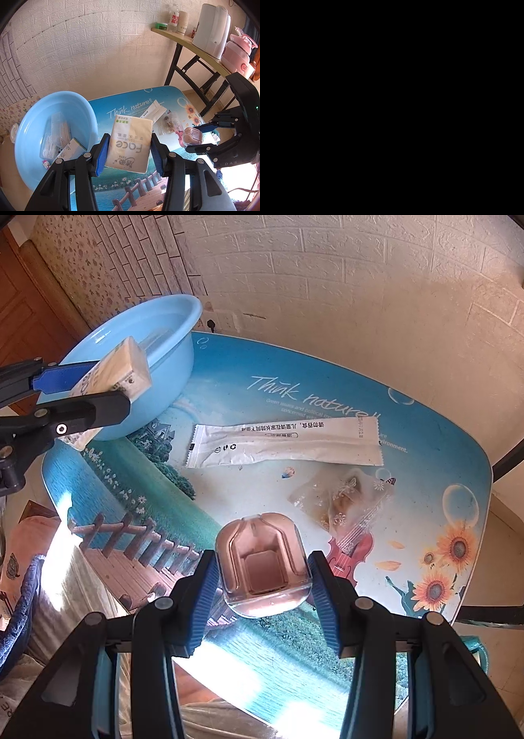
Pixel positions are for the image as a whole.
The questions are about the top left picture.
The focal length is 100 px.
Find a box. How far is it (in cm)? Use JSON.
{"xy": [69, 151], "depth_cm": 17.2}
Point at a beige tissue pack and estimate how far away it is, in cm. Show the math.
Location: (130, 143)
Opposite edges: (109, 139), (150, 147)
Apparent size = sqrt((150 - 109)**2 + (147 - 139)**2) = 42 px
Actual size ~ 4.4 cm
Depth = focal length * actual size / apparent size = 100 * 4.4 / 42 = 10.5 cm
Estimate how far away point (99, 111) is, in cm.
29.9
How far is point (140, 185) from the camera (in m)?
0.177
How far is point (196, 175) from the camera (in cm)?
5.3
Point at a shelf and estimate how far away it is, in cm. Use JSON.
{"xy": [195, 47], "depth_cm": 25.4}
